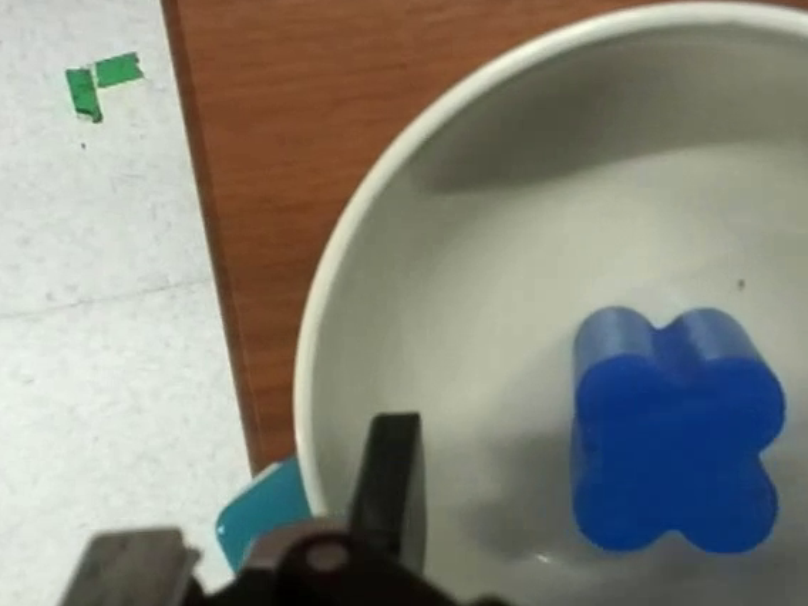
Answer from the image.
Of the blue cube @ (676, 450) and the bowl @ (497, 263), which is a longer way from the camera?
bowl
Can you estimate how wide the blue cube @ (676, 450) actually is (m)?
0.036
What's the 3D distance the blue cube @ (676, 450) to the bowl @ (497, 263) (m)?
0.058
